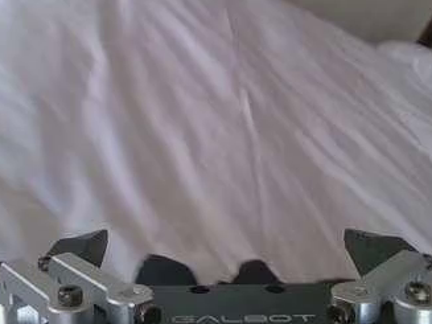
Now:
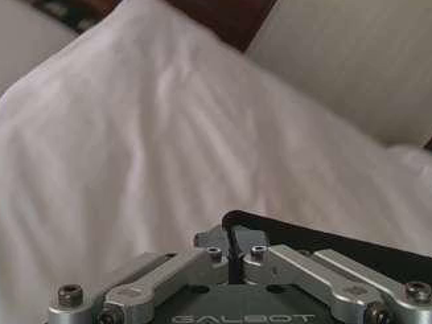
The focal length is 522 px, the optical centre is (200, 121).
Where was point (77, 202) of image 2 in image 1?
[27, 108]
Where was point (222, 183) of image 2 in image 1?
[199, 83]
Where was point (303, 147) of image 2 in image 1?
[285, 45]
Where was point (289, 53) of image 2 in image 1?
out of view
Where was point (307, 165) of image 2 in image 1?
[291, 62]
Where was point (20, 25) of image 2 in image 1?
out of view
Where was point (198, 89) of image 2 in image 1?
out of view
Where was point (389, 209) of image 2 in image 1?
[382, 99]
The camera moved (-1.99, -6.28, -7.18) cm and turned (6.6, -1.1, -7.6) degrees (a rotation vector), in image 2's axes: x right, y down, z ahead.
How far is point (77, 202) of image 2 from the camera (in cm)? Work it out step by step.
In image 1: (27, 108)
Lens distortion: small
With the camera's turn undone = (27, 108) rotated by (-6.6, 1.1, 7.6) degrees = (37, 146)
Shift in y = 146 - 202 = -56 px
Pixels from centre = 146 - 121 = 25 px
Depth = (focal length × move down - pixels from centre × move ahead) / shift = (522 × (-6.28) - 25 × (-7.18)) / (-56) = (-3278.16 - (-179.5)) / (-56) = -3098.66 / (-56) = 55.3 cm
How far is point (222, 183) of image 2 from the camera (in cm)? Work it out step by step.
In image 1: (199, 83)
Lens distortion: small
With the camera's turn undone = (199, 83) rotated by (-6.6, 1.1, 7.6) degrees = (210, 144)
Shift in y = 144 - 183 = -39 px
Pixels from centre = 144 - 121 = 23 px
Depth = (focal length × move down - pixels from centre × move ahead) / shift = (522 × (-6.28) - 23 × (-7.18)) / (-39) = (-3278.16 - (-165.14)) / (-39) = -3113.02 / (-39) = 79.8 cm
